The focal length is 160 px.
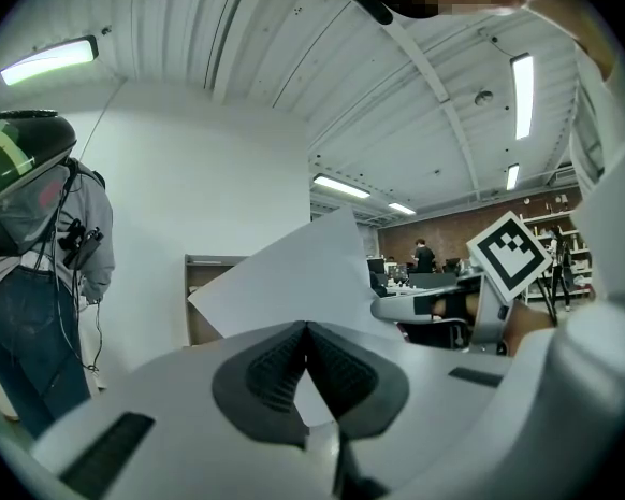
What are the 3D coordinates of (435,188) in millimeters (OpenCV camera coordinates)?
(2859, -1386, 3105)

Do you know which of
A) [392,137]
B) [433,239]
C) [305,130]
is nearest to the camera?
[305,130]

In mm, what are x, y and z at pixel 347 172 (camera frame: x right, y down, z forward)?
(645, -1408, 2742)

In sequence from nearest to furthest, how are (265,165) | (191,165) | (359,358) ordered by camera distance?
(359,358) → (191,165) → (265,165)

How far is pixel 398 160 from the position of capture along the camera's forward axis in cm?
231.0

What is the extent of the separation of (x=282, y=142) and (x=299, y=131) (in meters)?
0.304

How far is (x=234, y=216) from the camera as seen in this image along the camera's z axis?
3.570ft

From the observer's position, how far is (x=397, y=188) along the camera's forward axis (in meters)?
3.293

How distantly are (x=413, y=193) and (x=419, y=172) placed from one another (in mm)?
949

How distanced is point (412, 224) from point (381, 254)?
4.606 feet

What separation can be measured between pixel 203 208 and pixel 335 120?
5.671 ft

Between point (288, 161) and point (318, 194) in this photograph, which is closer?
point (288, 161)

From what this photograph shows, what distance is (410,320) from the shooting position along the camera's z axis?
0.155 m

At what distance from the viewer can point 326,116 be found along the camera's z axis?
153.0 cm

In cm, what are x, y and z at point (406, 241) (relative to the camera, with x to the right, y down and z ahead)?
(302.4, -25.7, 481.7)

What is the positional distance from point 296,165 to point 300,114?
28.00 inches

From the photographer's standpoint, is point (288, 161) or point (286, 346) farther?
point (288, 161)

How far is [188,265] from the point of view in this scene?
785 millimetres

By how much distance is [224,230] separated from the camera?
1043mm

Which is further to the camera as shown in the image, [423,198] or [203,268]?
[423,198]

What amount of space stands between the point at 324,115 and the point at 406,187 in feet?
8.471

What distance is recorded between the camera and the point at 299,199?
1.417m

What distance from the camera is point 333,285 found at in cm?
18.7
